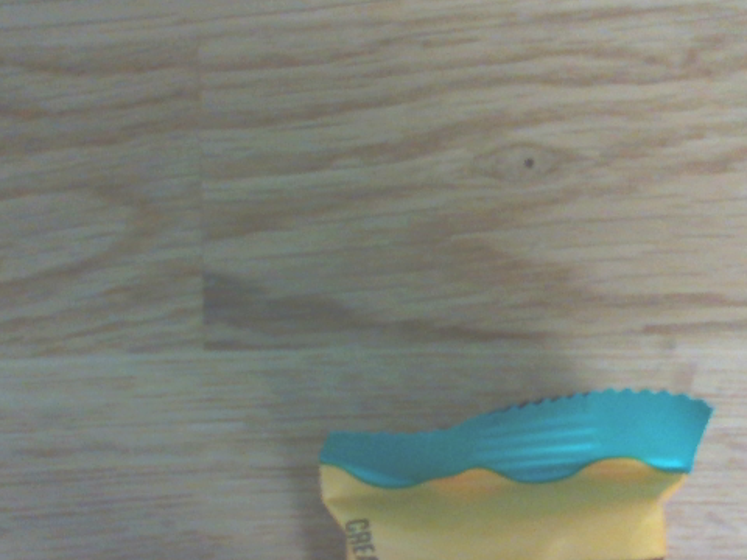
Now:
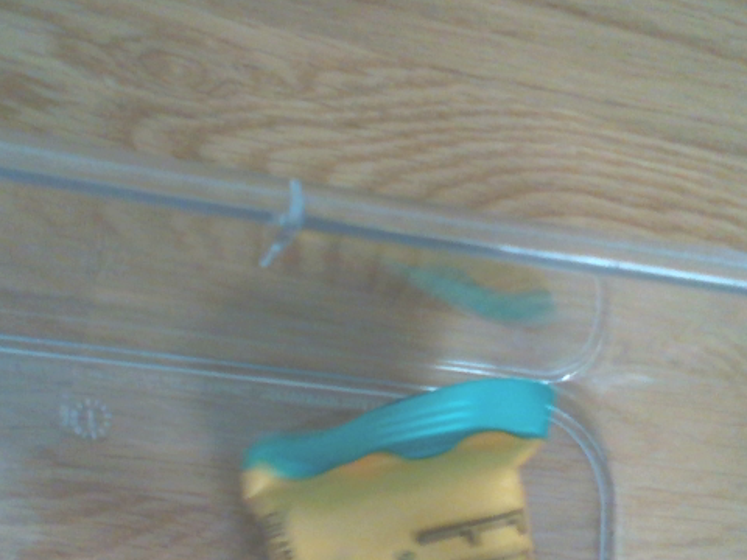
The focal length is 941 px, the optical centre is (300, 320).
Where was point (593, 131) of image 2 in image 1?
out of view
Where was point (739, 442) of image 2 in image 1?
out of view
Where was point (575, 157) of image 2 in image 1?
out of view
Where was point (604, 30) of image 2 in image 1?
out of view
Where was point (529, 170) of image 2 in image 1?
out of view
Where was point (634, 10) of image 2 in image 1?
out of view
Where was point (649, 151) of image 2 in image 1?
out of view
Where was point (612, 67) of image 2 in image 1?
out of view
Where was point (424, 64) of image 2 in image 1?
out of view
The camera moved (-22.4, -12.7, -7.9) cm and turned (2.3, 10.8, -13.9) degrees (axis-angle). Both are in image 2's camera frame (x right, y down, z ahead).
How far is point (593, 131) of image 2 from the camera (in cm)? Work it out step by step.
Match in image 1: out of view, so can't triangulate
Depth by eye ≈ 21.8 cm
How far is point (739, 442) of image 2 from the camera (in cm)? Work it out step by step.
Match in image 1: out of view, so can't triangulate
Depth by eye ≈ 22.1 cm
